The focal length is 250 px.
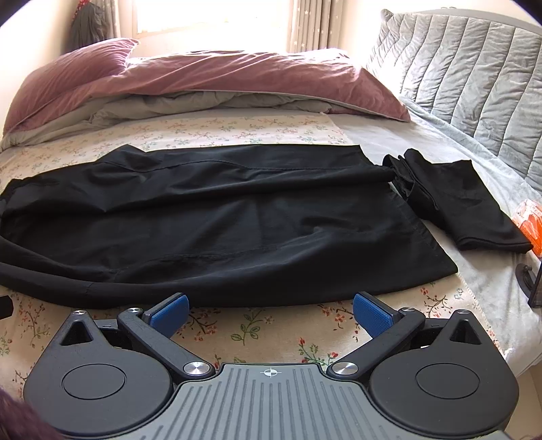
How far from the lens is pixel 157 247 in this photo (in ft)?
0.95

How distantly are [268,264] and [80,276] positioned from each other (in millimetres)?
229

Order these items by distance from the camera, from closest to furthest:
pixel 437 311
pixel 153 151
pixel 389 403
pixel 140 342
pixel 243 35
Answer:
pixel 389 403 < pixel 140 342 < pixel 437 311 < pixel 153 151 < pixel 243 35

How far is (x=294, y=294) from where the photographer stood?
246mm

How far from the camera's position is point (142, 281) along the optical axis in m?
0.25

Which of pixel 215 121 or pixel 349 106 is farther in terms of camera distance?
pixel 349 106

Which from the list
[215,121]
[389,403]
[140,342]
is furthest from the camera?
[215,121]

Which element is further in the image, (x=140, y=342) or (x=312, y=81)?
(x=312, y=81)

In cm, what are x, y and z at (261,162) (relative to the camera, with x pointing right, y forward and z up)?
(-2.1, 46.1, 13.3)

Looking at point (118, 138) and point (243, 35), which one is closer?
point (118, 138)

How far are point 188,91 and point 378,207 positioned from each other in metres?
0.68

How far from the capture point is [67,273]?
0.771ft

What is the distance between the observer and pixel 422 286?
26.9 cm

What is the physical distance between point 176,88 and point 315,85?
17.84 inches

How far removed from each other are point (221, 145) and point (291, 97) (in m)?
0.39

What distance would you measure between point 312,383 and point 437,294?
0.29 metres

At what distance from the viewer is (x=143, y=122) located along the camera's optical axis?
66.1cm

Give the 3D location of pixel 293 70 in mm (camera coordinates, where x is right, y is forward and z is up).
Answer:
(72, 715, 547)

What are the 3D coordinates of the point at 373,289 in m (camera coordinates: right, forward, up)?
(0.112, 0.259, -0.061)

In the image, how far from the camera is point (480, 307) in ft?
0.79

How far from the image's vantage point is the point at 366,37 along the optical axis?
155.1cm

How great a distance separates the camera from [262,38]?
6.455 feet

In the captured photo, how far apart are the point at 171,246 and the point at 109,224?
11.8 cm
